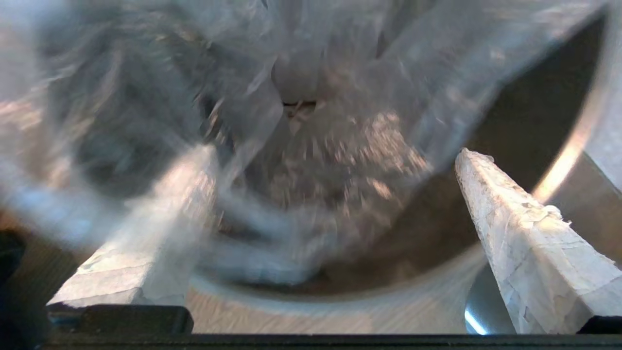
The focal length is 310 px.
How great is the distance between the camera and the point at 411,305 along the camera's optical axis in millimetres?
452

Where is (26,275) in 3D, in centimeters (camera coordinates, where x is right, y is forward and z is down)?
(-39.6, 43.2, 13.9)

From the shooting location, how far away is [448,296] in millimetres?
447

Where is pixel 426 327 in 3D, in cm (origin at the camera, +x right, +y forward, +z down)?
(17.0, 45.6, 22.3)

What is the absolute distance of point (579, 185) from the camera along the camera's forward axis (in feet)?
1.38

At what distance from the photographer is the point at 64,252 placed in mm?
440

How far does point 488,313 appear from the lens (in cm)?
41.5

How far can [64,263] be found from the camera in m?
0.44

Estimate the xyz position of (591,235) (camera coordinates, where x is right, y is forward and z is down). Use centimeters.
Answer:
(39.4, 43.3, 8.4)

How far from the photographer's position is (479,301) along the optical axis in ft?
1.42

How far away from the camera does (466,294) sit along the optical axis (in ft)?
1.47

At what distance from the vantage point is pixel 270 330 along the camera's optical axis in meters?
0.46
